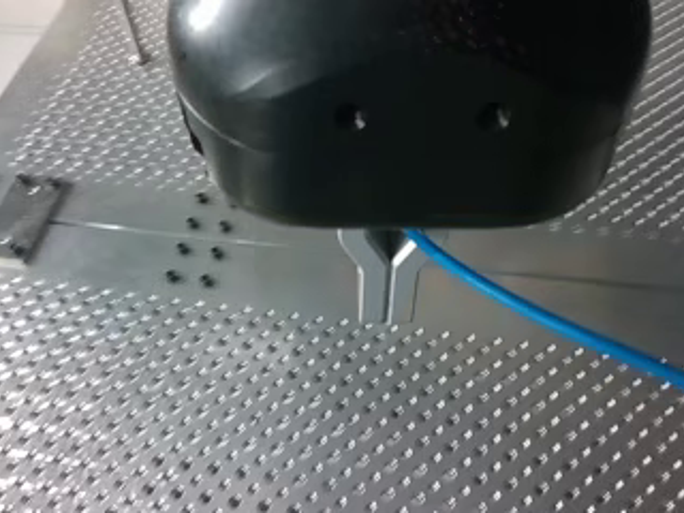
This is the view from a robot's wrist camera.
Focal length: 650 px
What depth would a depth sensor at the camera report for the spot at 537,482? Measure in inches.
17.0
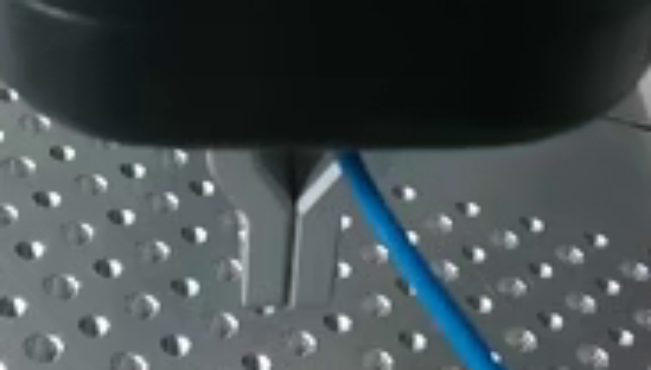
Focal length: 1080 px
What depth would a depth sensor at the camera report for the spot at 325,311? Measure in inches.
10.9
